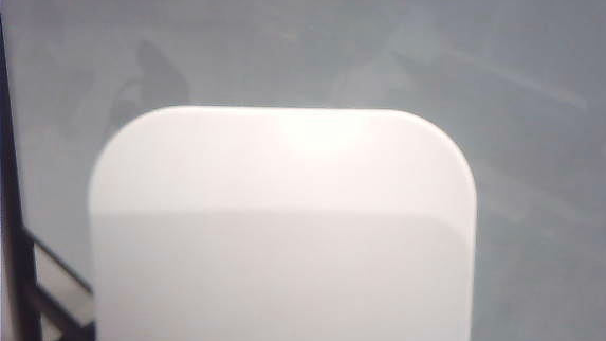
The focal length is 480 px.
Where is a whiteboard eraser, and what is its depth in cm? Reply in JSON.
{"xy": [283, 285], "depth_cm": 7.6}
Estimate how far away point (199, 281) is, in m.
0.08
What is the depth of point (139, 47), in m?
0.51
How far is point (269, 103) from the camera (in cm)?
42.7
